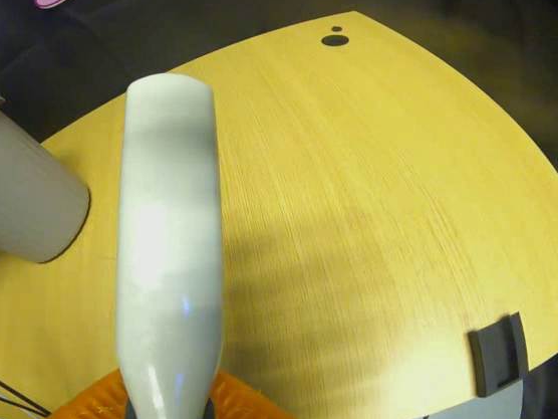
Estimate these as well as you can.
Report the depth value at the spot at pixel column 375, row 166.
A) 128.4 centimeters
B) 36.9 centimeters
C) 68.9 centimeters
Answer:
B)
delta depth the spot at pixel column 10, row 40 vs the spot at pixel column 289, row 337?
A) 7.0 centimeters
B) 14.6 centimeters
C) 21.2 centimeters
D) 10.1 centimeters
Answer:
D)
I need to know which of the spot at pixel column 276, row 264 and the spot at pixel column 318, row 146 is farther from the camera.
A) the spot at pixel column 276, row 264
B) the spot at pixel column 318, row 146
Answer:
B)
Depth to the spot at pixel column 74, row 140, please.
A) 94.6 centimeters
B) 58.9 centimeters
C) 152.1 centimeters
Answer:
B)
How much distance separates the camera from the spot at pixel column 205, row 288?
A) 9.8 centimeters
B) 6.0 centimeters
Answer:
A)
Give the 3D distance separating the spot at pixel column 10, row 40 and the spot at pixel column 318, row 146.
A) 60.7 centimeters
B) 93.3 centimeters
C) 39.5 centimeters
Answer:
A)
